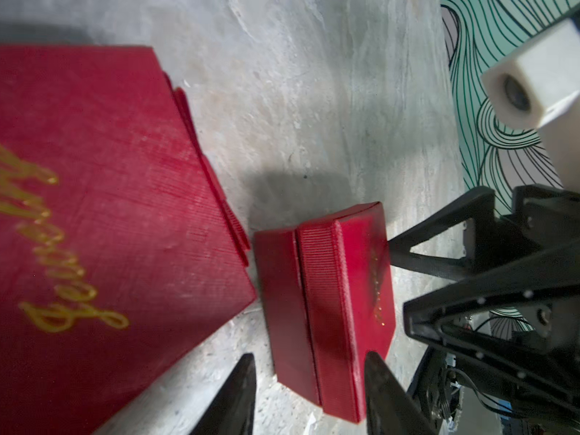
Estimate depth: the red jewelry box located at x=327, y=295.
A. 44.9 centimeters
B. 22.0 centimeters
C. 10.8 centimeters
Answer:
C.
